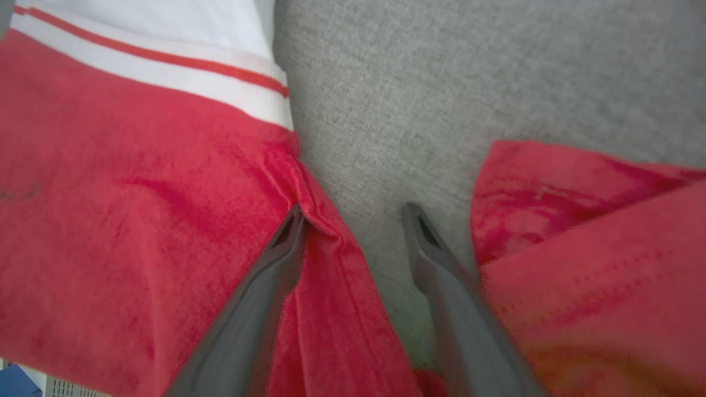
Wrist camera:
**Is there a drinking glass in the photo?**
No, there isn't one.

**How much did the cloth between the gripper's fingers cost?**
I can't tell its price from a photo.

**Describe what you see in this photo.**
Two dark gripper fingers reach in from the bottom, close to a fold of red fabric on a grey surface. The fabric on the left has a white section with a thin red stripe at the top, and more red fabric with visible stitching lies on the right. Part of a blue and white item shows in the bottom left corner.

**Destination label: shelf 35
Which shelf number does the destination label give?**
Shelf 35.

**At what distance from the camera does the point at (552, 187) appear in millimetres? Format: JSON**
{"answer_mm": 77}

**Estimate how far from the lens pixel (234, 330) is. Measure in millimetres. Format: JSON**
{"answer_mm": 61}

